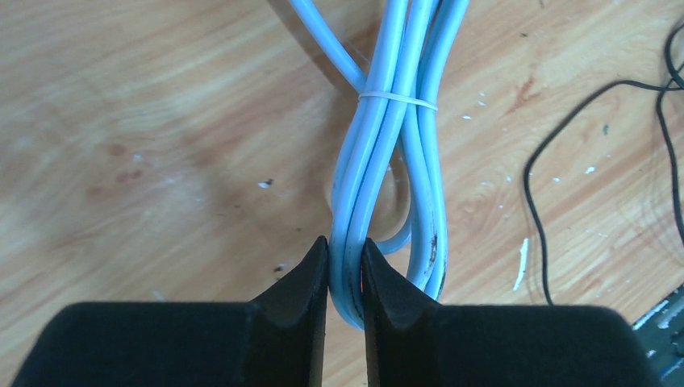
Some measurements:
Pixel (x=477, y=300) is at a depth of 20.9 centimetres.
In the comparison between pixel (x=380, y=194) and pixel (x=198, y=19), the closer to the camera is pixel (x=198, y=19).
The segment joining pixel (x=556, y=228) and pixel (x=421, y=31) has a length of 15.8 centimetres.
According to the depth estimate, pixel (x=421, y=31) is 12.4 centimetres from the camera.
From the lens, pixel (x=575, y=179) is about 21.0 centimetres away.
